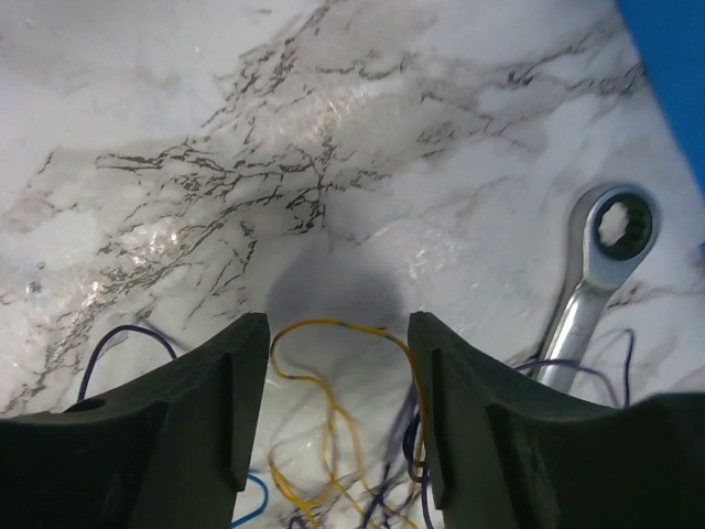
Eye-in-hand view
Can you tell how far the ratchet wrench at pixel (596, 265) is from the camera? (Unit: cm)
approximately 16.6 cm
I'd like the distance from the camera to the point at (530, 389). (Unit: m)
approximately 0.080 m
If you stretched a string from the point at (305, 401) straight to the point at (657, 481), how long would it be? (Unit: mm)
approximately 148 mm
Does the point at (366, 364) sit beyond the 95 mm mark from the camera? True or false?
true
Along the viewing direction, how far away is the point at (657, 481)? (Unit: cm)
approximately 3.4 cm
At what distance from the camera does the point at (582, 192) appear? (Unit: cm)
approximately 16.9 cm
